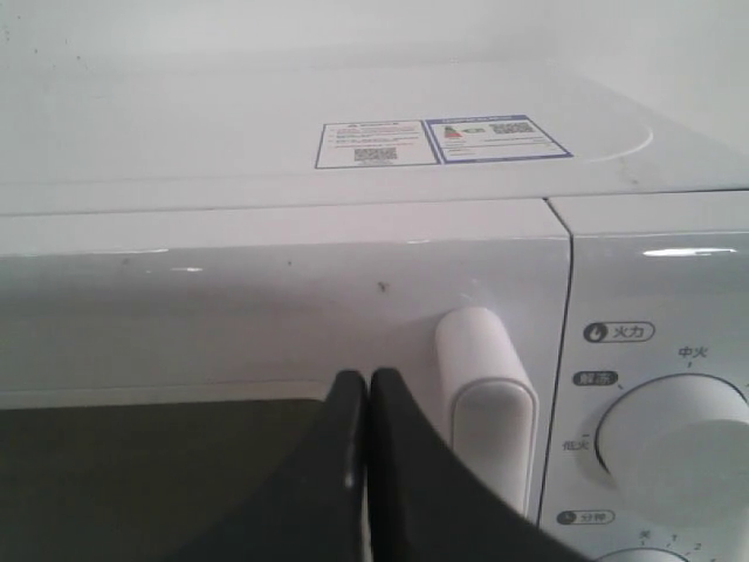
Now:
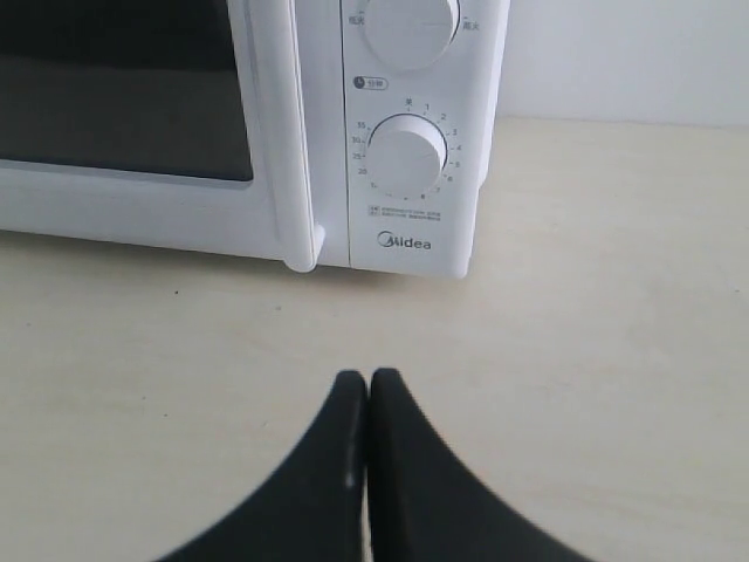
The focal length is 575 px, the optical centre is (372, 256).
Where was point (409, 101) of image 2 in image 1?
[645, 533]
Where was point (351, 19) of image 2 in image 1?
[567, 444]
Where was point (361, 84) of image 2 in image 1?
[569, 520]
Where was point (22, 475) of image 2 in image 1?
out of view
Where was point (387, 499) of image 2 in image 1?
on the gripper
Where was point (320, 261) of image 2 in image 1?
out of view
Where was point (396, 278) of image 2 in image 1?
out of view
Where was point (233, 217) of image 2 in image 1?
out of view
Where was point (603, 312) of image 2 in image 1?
out of view
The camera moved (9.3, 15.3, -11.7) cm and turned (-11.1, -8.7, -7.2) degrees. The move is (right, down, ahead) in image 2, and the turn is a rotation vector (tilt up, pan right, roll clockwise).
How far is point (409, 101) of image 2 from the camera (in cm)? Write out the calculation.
Match in image 1: (645, 533)
Lens distortion: small
Without the rotation = (645, 533) rotated by (11.1, 8.7, 7.2) degrees = (702, 459)
Shift in y = 459 − 101 = 358 px
Pixels from centre = 459 − 256 = 203 px
Depth = (focal length × move down − pixels from centre × move ahead) ÷ shift = (575 × 15.3 − 203 × (-11.7)) ÷ 358 = (8797.5 − (-2375.1)) ÷ 358 = 11172.6 ÷ 358 = 31.2 cm
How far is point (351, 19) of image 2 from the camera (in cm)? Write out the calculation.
Match in image 1: (567, 444)
Lens distortion: small
Without the rotation = (567, 444) rotated by (11.1, 8.7, 7.2) degrees = (639, 363)
Shift in y = 363 − 19 = 344 px
Pixels from centre = 363 − 256 = 107 px
Depth = (focal length × move down − pixels from centre × move ahead) ÷ shift = (575 × 15.3 − 107 × (-11.7)) ÷ 344 = (8797.5 − (-1251.9)) ÷ 344 = 10049.4 ÷ 344 = 29.2 cm
